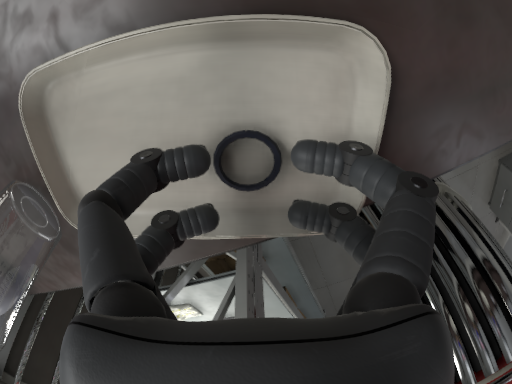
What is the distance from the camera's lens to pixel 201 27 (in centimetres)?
9.1

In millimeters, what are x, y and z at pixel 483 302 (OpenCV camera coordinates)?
(320, 155, 196)

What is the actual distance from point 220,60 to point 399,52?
0.355ft

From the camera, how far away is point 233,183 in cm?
15.2

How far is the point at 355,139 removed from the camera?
0.139 metres

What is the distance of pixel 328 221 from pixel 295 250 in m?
1.268

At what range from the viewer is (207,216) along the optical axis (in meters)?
0.124

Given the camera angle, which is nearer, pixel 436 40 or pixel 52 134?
pixel 436 40

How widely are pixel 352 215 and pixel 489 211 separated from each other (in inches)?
86.26

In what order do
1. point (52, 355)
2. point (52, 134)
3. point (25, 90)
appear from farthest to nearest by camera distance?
point (52, 355) > point (52, 134) > point (25, 90)

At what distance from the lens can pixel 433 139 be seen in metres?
0.142

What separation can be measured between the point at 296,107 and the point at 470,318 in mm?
373

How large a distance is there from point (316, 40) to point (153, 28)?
83mm

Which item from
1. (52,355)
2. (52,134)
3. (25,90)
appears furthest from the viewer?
(52,355)

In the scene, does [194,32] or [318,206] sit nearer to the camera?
[194,32]

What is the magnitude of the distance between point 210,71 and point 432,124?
0.157 metres

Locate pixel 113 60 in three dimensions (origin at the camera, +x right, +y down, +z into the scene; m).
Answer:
(-0.083, -0.076, 0.105)

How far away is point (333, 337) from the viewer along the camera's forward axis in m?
0.031

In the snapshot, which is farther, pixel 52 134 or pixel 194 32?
pixel 52 134

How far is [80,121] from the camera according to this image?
0.414 feet

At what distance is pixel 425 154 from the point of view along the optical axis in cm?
15.0

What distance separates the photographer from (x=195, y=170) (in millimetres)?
104

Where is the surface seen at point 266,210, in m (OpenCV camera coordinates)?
(0.008, 0.013, 0.172)
